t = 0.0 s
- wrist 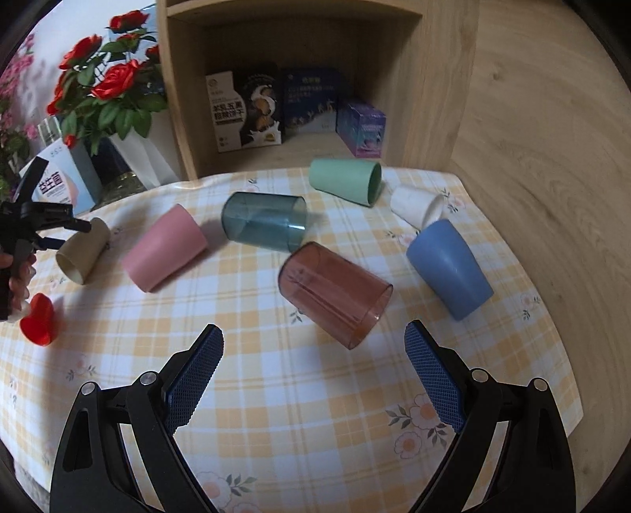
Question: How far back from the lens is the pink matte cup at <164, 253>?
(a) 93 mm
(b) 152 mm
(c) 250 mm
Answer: c

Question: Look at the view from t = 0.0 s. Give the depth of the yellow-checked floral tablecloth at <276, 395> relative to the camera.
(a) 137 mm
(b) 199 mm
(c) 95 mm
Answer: b

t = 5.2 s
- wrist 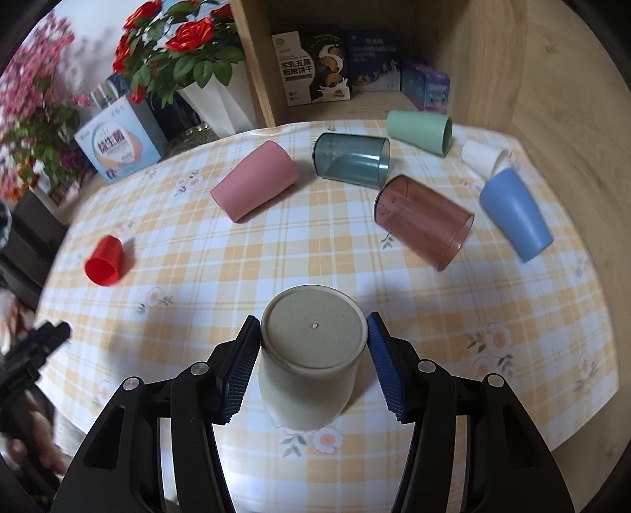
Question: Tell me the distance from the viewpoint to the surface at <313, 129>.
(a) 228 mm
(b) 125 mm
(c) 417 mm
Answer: c

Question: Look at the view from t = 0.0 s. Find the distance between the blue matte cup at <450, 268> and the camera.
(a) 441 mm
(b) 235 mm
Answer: b

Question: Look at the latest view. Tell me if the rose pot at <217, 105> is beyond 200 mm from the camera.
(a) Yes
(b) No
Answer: a

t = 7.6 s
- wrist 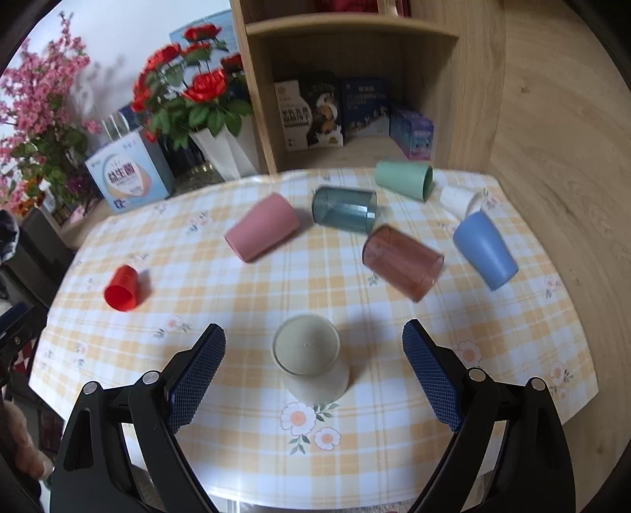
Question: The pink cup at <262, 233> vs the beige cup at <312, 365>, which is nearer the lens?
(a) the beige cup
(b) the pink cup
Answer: a

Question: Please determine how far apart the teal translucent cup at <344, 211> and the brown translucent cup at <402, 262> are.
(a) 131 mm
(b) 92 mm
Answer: a

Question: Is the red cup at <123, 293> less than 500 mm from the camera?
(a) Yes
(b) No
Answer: a

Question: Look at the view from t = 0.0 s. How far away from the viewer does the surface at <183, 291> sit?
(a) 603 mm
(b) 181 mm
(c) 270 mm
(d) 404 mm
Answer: c

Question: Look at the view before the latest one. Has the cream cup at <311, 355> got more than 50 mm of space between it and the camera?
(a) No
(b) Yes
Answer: b

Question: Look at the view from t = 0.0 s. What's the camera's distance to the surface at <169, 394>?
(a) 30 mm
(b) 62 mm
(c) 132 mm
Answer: b

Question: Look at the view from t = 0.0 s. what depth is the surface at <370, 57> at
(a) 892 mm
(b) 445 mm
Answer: b

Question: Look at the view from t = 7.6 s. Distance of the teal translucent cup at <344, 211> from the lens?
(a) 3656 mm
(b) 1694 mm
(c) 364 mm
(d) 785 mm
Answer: c

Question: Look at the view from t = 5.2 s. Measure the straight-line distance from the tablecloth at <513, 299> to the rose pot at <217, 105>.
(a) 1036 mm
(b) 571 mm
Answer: b

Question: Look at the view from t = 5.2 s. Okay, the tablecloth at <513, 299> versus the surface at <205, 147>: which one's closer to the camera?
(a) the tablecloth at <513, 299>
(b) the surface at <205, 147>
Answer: a

